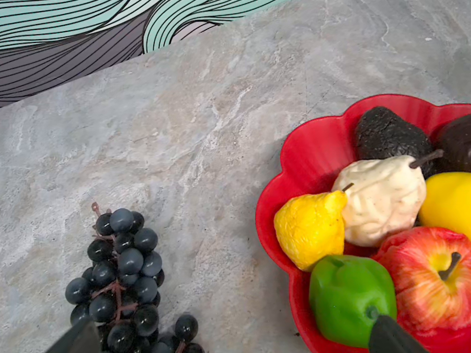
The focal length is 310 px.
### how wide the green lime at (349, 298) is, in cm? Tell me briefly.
The real-world width of the green lime at (349, 298) is close to 4.8cm.

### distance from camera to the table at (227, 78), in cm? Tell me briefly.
The camera sees the table at (227, 78) at a depth of 47.3cm.

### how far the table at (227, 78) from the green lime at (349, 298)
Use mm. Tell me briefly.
The straight-line distance between the table at (227, 78) and the green lime at (349, 298) is 354mm.

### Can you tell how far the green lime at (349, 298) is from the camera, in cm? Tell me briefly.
The distance between the lens and the green lime at (349, 298) is 17.5cm.

